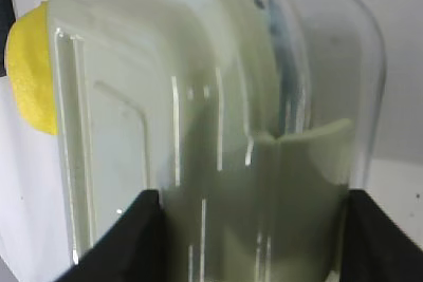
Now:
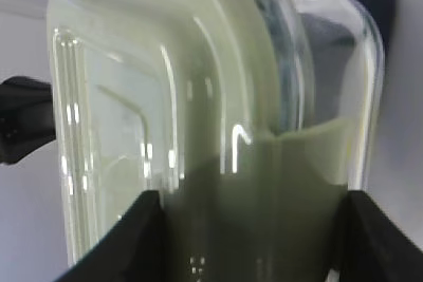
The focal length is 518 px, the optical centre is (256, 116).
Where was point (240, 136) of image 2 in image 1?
moved
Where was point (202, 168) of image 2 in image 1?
moved
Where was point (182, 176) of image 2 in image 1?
moved
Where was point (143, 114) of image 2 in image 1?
moved
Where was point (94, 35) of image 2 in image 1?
moved
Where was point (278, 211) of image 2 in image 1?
moved
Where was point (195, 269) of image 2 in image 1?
moved
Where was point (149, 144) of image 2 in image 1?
moved
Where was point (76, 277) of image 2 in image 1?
on the gripper
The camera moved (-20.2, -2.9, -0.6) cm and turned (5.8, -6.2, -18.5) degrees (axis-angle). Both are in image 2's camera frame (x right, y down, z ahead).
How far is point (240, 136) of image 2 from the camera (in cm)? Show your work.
Match in image 1: it moved, so can't triangulate
Depth ≈ 9.4 cm
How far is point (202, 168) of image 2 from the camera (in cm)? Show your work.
Match in image 1: it moved, so can't triangulate
Depth ≈ 10.0 cm
